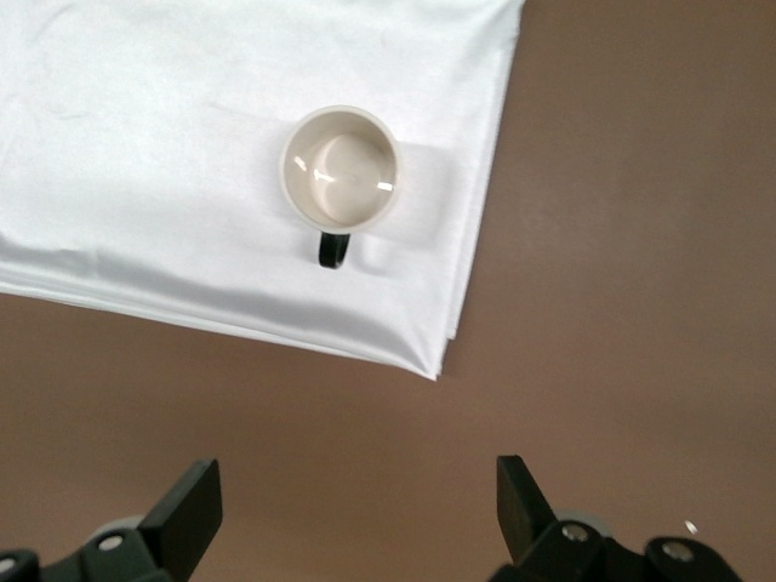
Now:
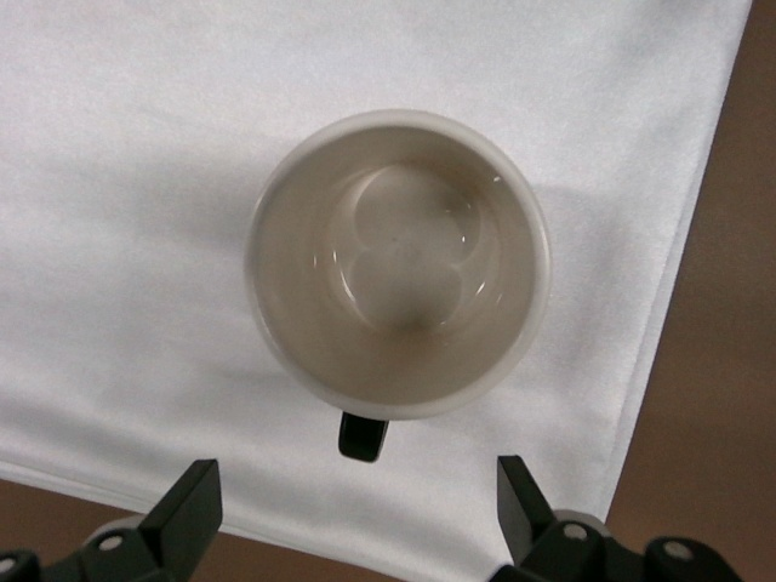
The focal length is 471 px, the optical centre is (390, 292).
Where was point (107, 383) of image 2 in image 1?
[188, 255]
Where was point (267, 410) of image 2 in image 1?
[279, 266]
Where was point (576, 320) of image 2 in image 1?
[437, 212]
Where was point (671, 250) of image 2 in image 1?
[481, 176]
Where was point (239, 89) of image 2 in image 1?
[264, 95]
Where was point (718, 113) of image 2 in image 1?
[499, 109]
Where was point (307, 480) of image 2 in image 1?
[301, 303]
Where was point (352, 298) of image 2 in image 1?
[325, 206]
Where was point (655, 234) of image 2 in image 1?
[473, 168]
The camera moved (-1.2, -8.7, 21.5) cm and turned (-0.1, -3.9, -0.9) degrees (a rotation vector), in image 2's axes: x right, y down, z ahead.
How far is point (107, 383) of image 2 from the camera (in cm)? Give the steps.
Match in image 1: (188, 255)
Lens distortion: small
With the camera's turn undone = (188, 255) rotated by (0.1, 3.9, 0.9) degrees = (225, 252)
Disparity in y = 252 - 383 = -131 px
Pixels from centre = 252 - 292 = -40 px
Depth = (focal length * move down - pixels from centre * move ahead) / disparity = (471 * (-8.7) - (-40) * 21.5) / (-131) = (-4097.7 - (-860)) / (-131) = -3237.7 / (-131) = 24.7 cm
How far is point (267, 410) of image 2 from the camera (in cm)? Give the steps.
Match in image 1: (279, 266)
Lens distortion: small
With the camera's turn undone = (279, 266) rotated by (0.1, 3.9, 0.9) degrees = (313, 264)
Disparity in y = 264 - 410 = -146 px
Pixels from centre = 264 - 292 = -28 px
Depth = (focal length * move down - pixels from centre * move ahead) / disparity = (471 * (-8.7) - (-28) * 21.5) / (-146) = (-4097.7 - (-602)) / (-146) = -3495.7 / (-146) = 23.9 cm
